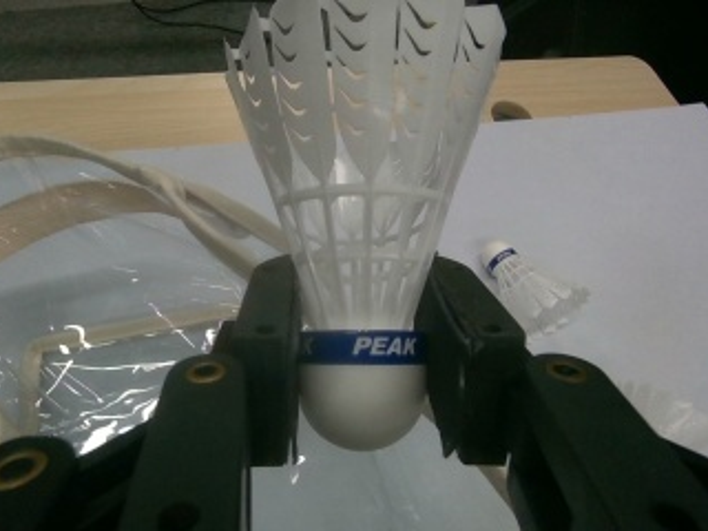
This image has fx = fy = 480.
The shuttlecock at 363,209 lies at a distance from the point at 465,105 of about 2.2 cm.
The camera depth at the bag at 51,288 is 29.9 cm.
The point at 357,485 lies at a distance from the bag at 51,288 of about 23.6 cm.
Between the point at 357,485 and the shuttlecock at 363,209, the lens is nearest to the shuttlecock at 363,209.
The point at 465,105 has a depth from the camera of 7.5 cm.
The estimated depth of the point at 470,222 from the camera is 42.4 cm.
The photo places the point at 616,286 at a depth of 43.6 cm.
